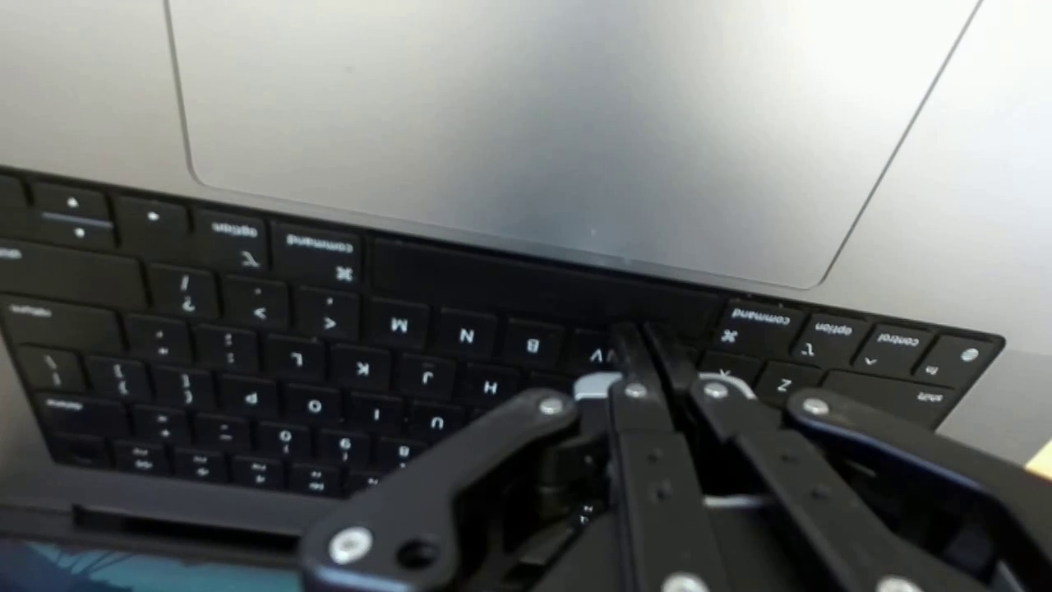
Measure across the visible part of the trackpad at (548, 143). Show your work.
Real size ≈ 16.2 cm
Endpoints: (188, 143), (895, 143)
Size in the image = 895 - 188 = 707 px
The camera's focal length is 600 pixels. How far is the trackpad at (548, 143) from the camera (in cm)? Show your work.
Depth = focal length × real size / size in the image = 600 × 16.2 / 707 = 13.7 cm
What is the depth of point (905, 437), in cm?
11.0
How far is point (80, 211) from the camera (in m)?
0.15
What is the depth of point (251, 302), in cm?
16.3
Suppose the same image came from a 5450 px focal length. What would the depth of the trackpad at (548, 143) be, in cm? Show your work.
Depth = focal length × real size / size in the image = 5450 × 16.2 / 707 = 124.9 cm
